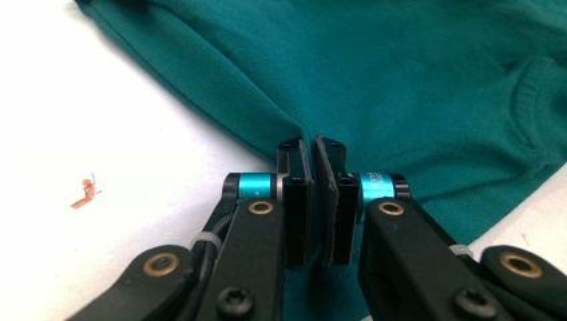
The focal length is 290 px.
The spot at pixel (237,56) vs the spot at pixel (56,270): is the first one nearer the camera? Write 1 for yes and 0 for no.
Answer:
0
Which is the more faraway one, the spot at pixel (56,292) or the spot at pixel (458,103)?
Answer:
the spot at pixel (458,103)
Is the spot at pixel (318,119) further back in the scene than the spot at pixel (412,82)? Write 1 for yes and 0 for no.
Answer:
0
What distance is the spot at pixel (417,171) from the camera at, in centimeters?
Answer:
~10.8cm
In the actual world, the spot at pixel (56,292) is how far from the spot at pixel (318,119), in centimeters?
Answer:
~10.2cm
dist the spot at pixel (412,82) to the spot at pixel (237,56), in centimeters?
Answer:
~8.7cm
